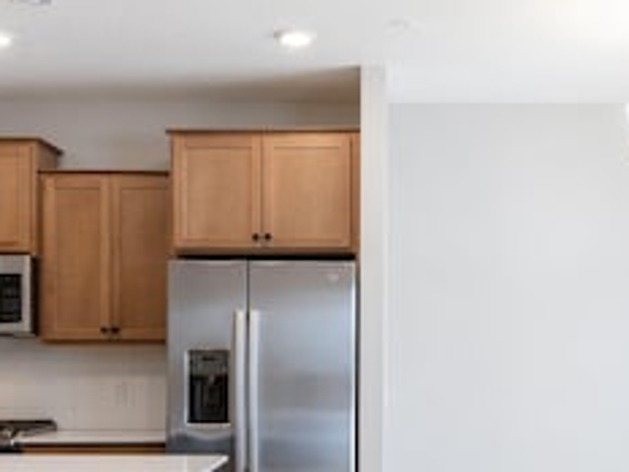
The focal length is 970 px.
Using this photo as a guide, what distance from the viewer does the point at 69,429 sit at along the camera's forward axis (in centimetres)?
529

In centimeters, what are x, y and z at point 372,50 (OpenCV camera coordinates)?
(27, -83, 454)

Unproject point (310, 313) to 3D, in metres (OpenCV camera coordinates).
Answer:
(-0.01, 0.38, 4.66)

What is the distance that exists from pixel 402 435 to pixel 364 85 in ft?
6.11

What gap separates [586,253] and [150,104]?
252cm

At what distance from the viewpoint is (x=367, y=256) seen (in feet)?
15.4

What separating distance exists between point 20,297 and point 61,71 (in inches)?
44.6

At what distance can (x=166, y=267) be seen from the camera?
5014mm

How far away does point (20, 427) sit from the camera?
16.7ft

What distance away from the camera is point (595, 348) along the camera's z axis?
5.16 metres

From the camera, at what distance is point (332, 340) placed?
4634 mm

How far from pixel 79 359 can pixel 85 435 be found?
0.54 metres

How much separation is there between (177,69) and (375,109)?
39.1 inches

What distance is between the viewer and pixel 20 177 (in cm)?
518

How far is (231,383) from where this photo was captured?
4.63 meters

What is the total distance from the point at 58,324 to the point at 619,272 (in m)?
2.99

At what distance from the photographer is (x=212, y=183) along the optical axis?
16.0 ft

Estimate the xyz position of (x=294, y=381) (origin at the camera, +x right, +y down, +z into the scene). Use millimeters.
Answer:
(-94, 698, 4622)

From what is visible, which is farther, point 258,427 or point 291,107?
point 291,107
